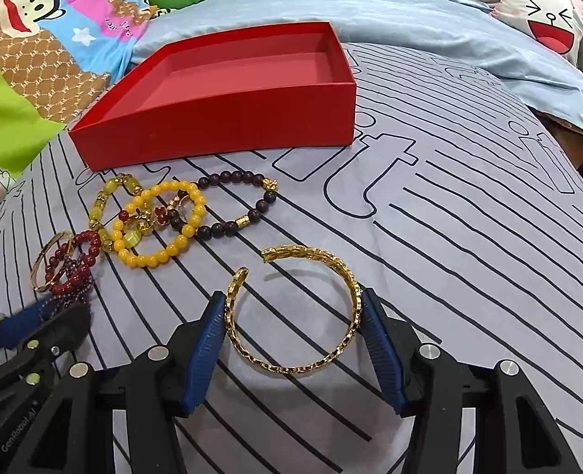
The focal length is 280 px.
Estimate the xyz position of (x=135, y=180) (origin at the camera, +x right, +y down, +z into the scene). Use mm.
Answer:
(-122, -43, 197)

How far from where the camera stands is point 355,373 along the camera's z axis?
114mm

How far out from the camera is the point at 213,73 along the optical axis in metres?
0.322

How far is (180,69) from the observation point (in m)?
0.340

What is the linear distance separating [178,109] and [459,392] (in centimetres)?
21.3

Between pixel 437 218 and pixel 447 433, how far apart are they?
13.5 centimetres

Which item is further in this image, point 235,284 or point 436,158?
point 436,158

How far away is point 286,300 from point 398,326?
62 mm

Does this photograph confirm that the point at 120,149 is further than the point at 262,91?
Yes

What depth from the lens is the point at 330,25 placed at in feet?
0.918

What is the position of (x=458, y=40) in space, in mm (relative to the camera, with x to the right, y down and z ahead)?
(298, -346, 353)

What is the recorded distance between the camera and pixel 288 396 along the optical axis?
4.36 inches

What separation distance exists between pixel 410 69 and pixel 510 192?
224 millimetres

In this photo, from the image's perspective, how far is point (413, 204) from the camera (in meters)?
0.165

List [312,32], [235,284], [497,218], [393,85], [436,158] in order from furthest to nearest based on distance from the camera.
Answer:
[312,32] → [393,85] → [436,158] → [497,218] → [235,284]

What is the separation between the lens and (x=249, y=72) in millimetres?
308

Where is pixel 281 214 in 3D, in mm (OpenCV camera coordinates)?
(-6, -14, 171)

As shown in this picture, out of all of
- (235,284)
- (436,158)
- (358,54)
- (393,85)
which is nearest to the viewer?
(235,284)

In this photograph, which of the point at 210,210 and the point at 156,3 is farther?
the point at 156,3

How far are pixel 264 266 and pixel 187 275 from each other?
0.045m

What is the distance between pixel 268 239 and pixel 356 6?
592 millimetres

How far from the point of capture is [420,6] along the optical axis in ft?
1.708

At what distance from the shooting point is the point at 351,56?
329 millimetres
